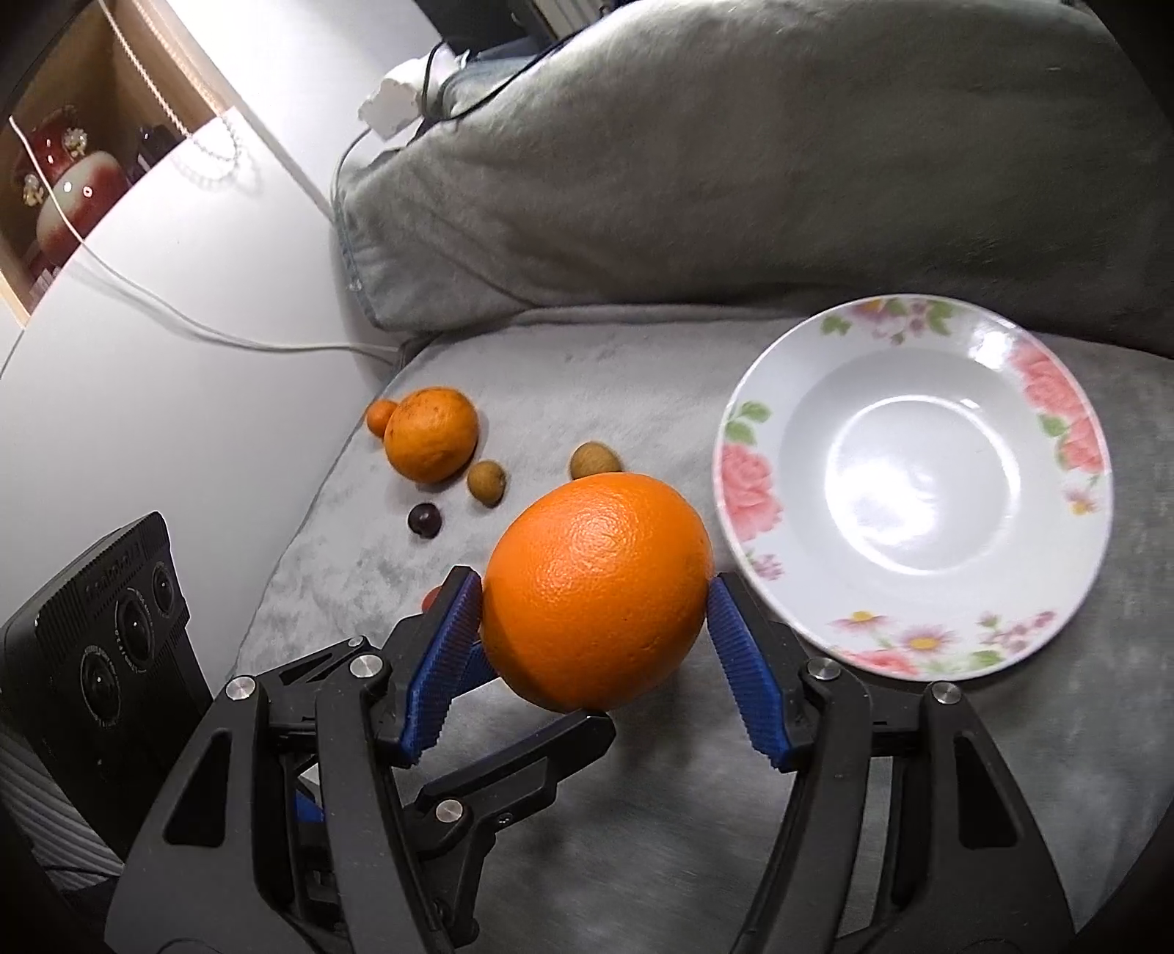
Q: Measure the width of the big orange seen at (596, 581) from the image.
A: Approximately 5.9 centimeters
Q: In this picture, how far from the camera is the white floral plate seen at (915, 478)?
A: Approximately 15.6 centimeters
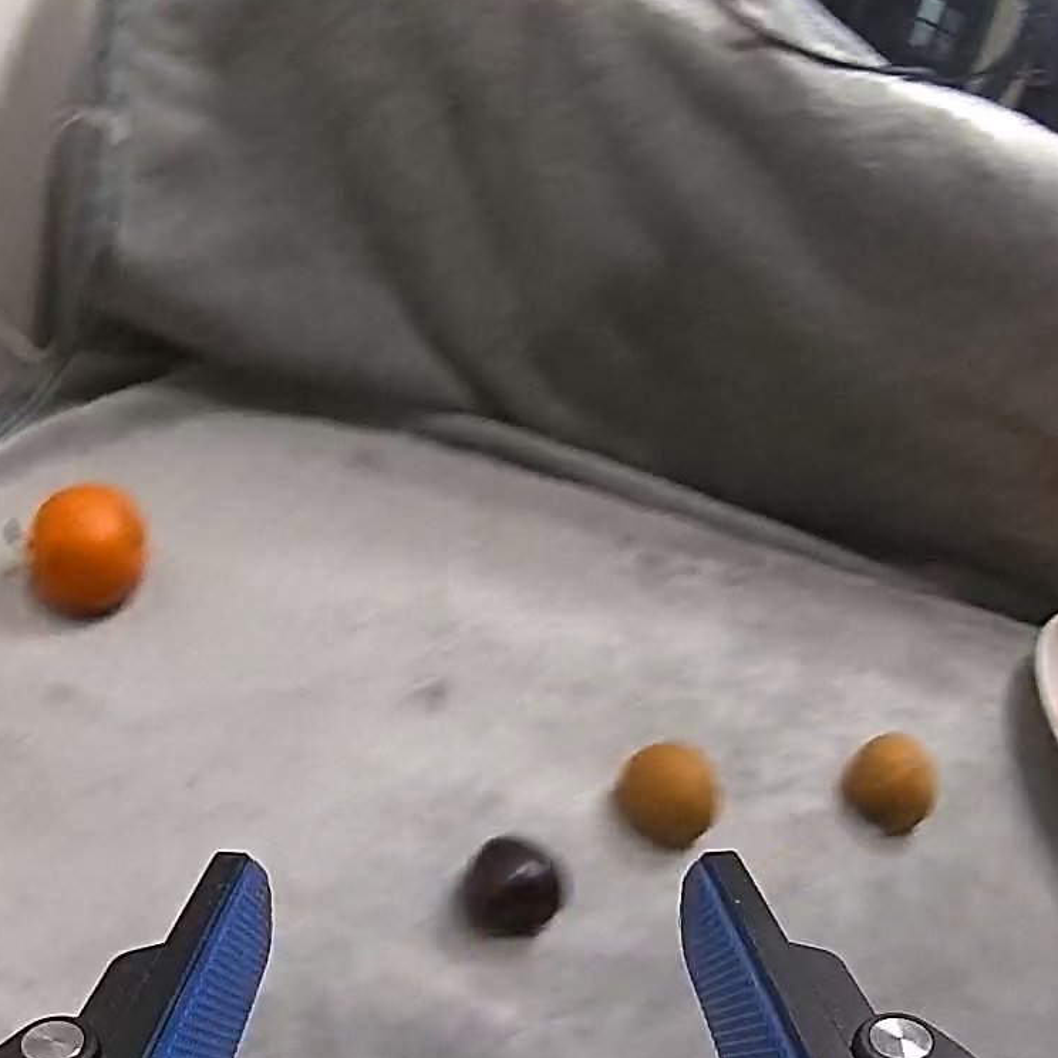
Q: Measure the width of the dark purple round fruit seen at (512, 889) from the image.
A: Approximately 2.3 centimeters
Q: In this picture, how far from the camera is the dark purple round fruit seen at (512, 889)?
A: Approximately 19.0 centimeters
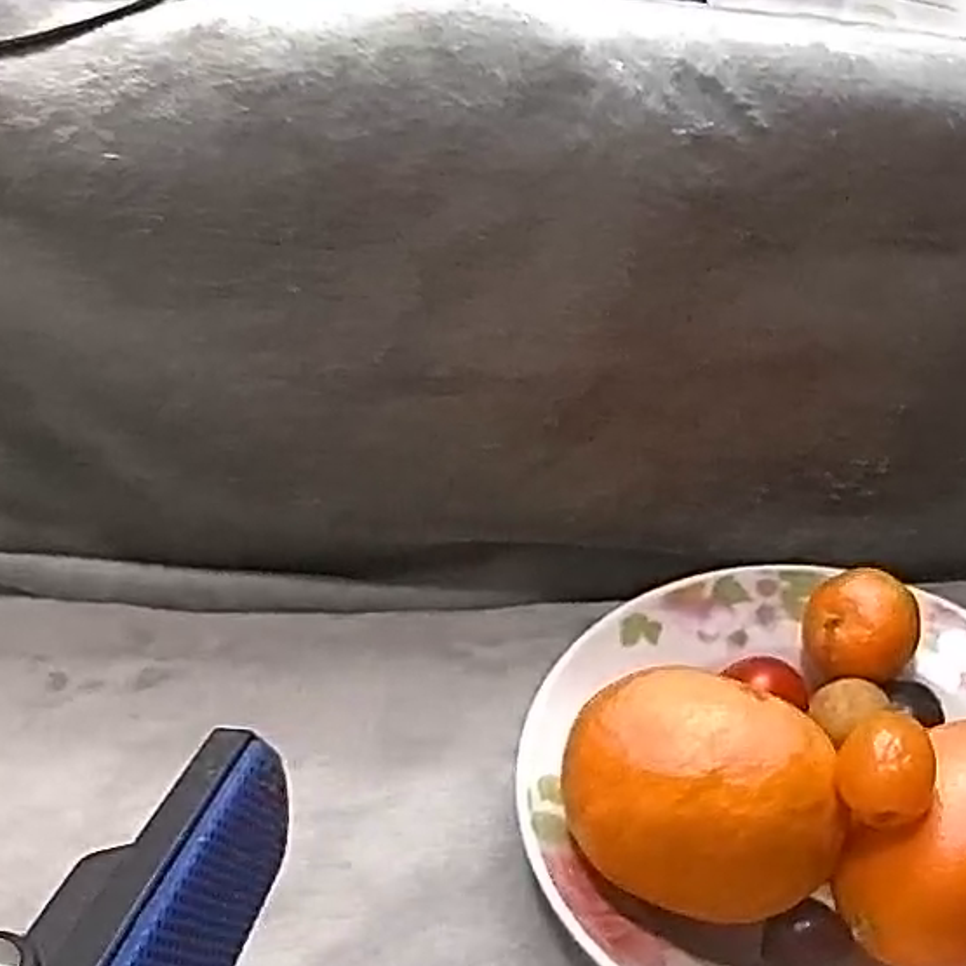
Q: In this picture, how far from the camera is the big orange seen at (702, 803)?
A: Approximately 22.5 centimeters
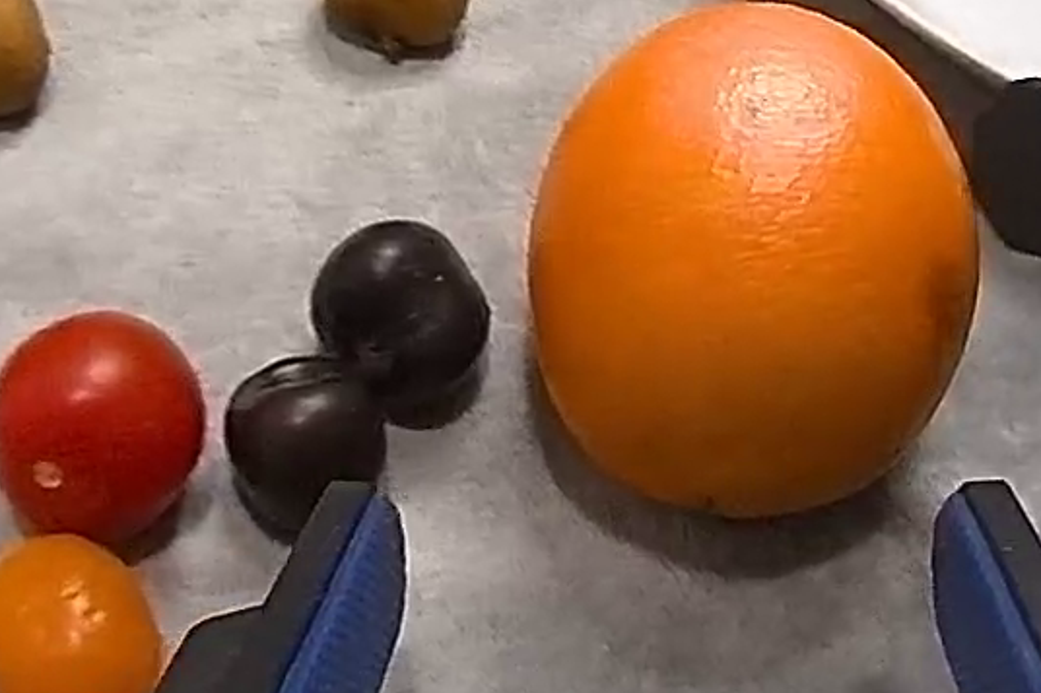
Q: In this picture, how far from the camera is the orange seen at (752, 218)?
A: Approximately 14.1 centimeters
